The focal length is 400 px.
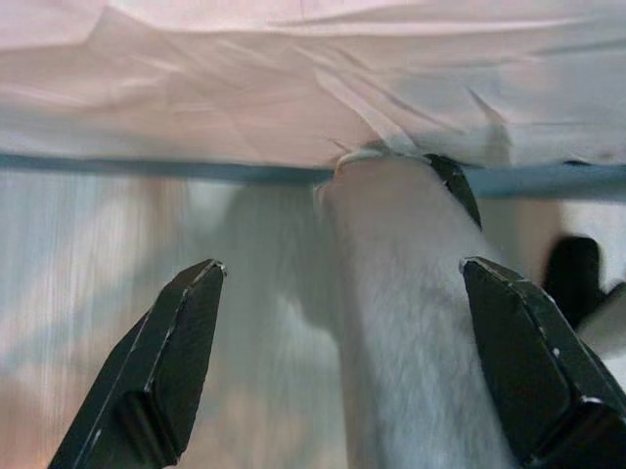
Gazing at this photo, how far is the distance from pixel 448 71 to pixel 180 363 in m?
0.18

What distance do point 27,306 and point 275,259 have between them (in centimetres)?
34.4

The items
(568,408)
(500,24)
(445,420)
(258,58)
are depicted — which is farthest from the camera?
(258,58)

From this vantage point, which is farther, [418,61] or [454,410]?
[418,61]

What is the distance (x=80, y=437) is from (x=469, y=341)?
90 mm

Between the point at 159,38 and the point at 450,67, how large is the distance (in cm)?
14.2

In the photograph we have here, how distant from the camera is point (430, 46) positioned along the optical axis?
178 millimetres

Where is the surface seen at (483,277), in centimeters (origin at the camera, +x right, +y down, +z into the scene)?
(4.2, 1.1, 10.0)

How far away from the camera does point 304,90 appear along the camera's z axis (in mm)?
226

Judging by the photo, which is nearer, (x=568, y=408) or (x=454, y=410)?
(x=568, y=408)

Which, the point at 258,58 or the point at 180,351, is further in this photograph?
the point at 258,58

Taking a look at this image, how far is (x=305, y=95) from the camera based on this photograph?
0.23m

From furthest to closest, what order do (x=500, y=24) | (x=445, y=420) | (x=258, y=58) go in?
(x=258, y=58) → (x=500, y=24) → (x=445, y=420)

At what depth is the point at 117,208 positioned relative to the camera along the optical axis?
1.792ft

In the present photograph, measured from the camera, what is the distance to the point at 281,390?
54.6 centimetres

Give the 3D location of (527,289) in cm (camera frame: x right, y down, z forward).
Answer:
(4.5, 1.2, 8.5)

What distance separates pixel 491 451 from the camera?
9.7cm

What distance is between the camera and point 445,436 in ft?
0.34

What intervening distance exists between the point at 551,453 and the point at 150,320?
0.261ft

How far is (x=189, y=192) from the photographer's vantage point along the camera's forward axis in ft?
1.84

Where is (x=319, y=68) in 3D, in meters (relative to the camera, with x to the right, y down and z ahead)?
(0.002, -0.085, 0.205)

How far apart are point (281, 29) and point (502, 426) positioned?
0.560 feet

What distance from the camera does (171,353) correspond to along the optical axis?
0.246ft
